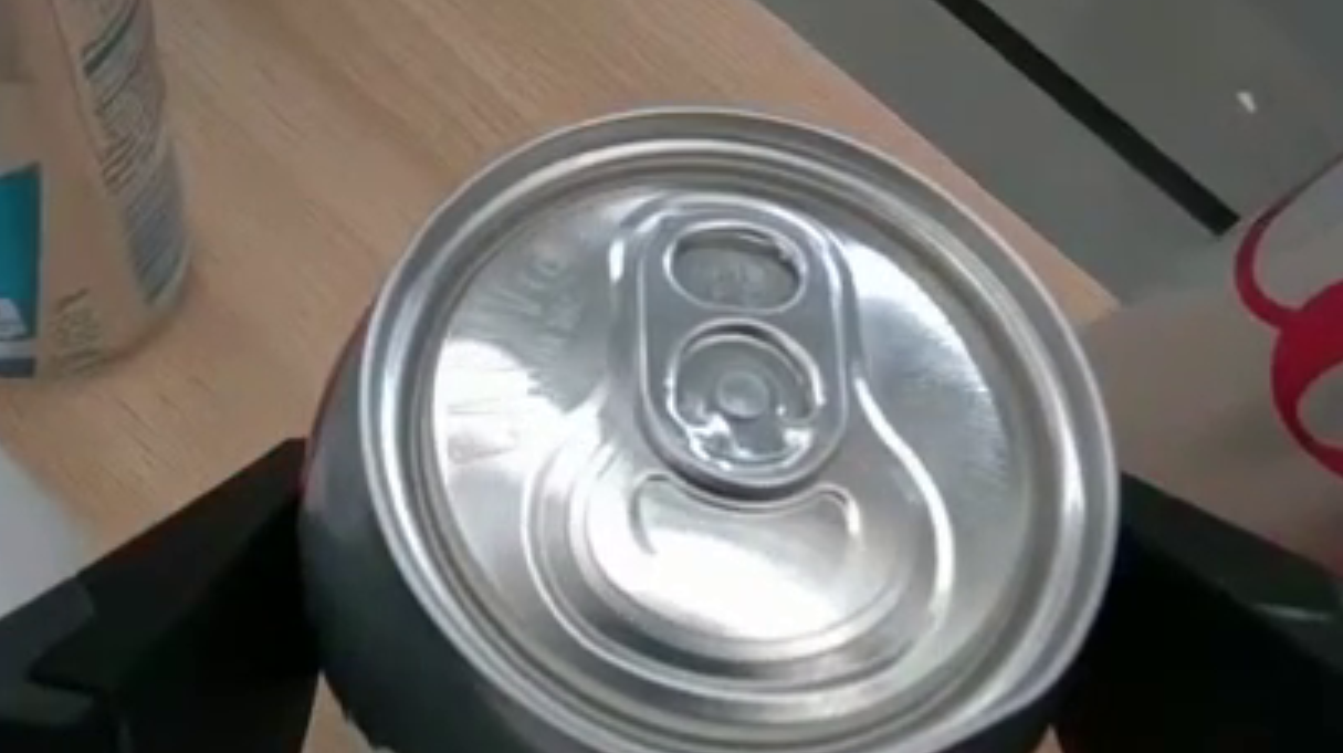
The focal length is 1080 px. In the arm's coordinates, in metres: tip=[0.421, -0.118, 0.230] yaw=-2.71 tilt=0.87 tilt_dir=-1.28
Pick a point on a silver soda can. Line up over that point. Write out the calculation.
Silver soda can: pixel (731, 442)
Going straight down, the gripper lands at: (683, 508)
Gap right in the image ≈ -0.006 m (as if seen from straight overhead; perspective puts the point's pixel right of the landing spot)
Gap up in the image ≈ -0.007 m (as if seen from straight overhead; perspective puts the point's pixel above the landing spot)
Image right, in the arm's axes = (cos(yaw), sin(yaw)) = (cos(-2.71), sin(-2.71)) = (-0.908, -0.418)
Image up, in the arm's axes = (-sin(yaw), cos(yaw)) = (0.418, -0.908)
Move = gap right × image right + gap up × image up = -0.006 × (-0.908, -0.418) + (-0.007) × (0.418, -0.908) = (0.003, 0.009) m
Goal = tip + move = (0.421, -0.118) + (0.003, 0.009) = (0.424, -0.109) m
Distance to move = √(0.003² + 0.009²) = 0.009 m
Already lined up (within 0.02 m)? 0.009 < 0.02, so yes
